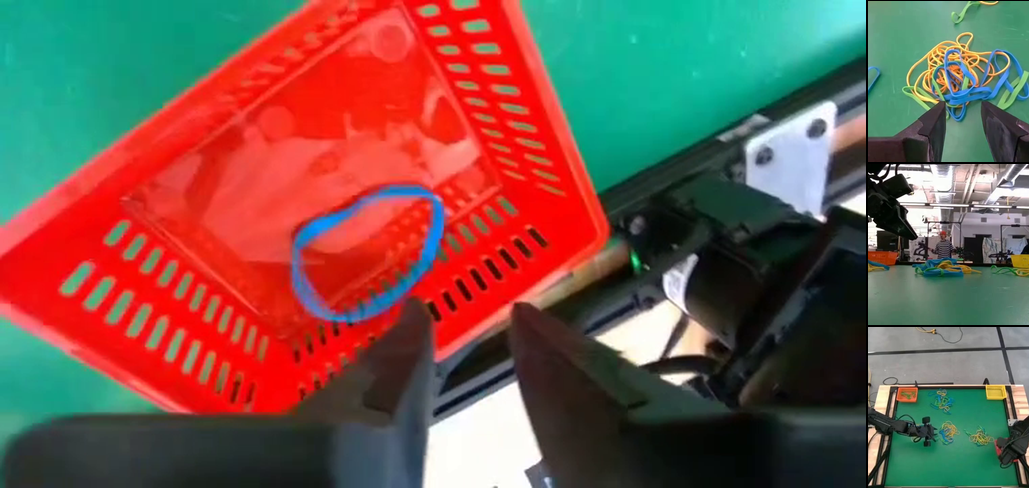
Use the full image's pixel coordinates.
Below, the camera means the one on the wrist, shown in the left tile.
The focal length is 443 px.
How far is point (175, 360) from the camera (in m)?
0.150
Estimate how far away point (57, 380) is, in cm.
18.4
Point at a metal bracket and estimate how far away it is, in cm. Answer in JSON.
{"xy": [793, 142], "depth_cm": 21.0}
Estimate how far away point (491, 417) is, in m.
0.270
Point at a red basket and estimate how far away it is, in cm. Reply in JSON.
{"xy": [338, 200], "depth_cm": 17.9}
